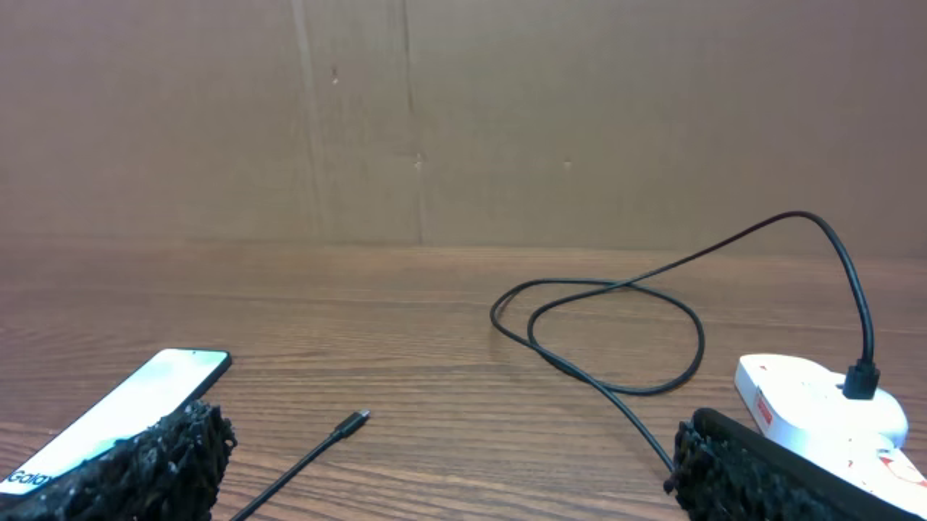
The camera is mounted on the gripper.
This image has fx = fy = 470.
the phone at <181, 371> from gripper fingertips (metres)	0.41
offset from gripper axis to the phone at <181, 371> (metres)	left by 0.25 and down by 0.19
